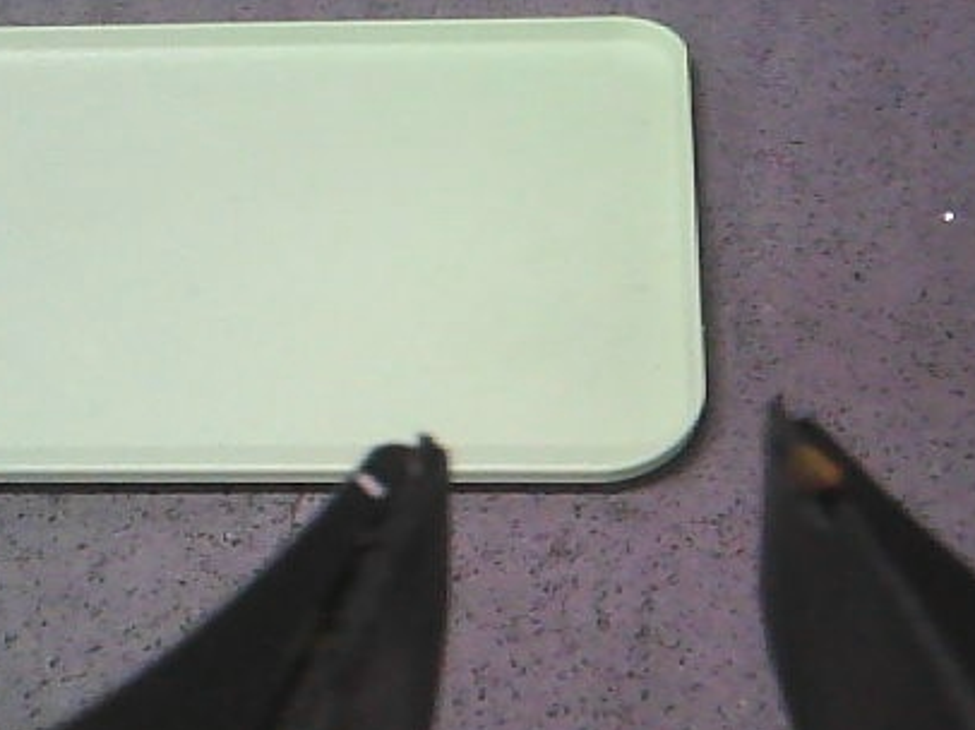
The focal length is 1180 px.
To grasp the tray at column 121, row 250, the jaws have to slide left.
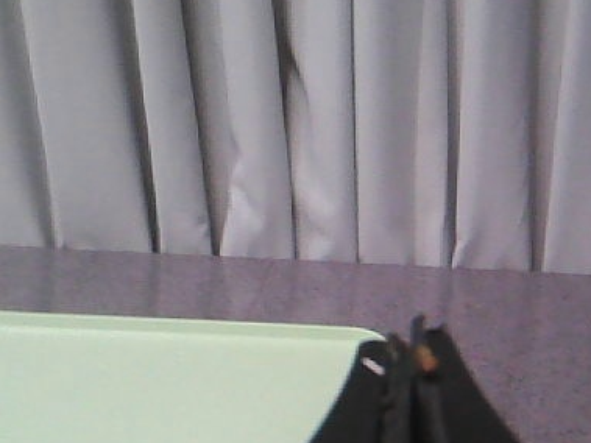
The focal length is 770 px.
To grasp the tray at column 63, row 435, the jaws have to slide left.
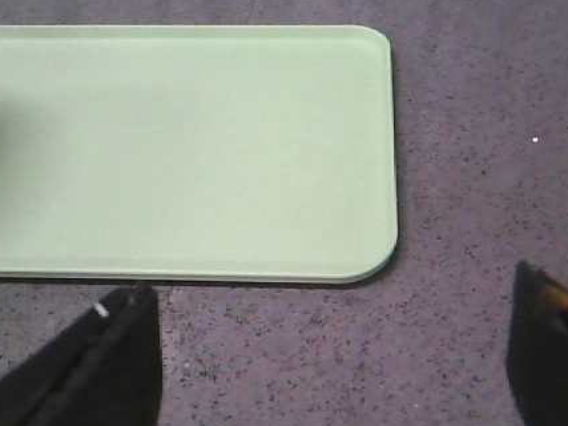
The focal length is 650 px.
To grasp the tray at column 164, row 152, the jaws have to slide left.
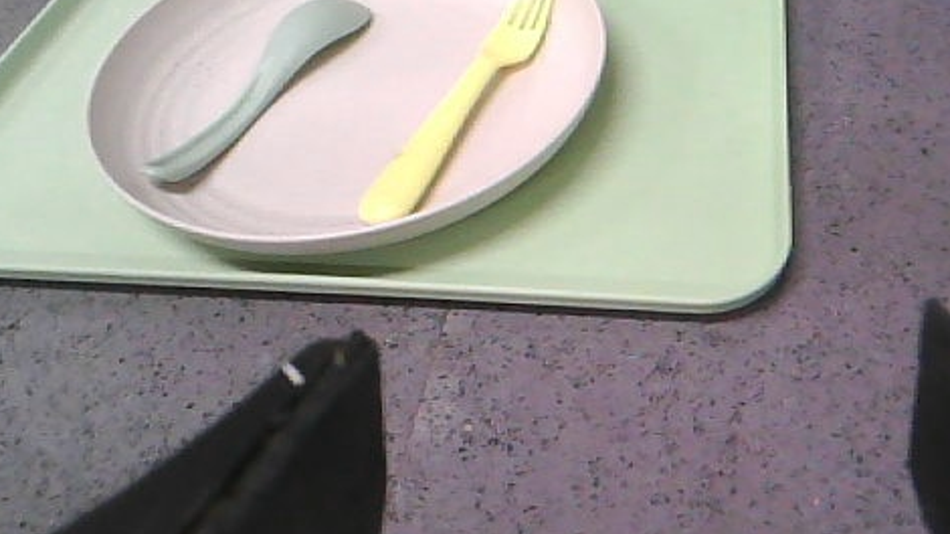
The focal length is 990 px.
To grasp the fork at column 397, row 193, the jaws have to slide left.
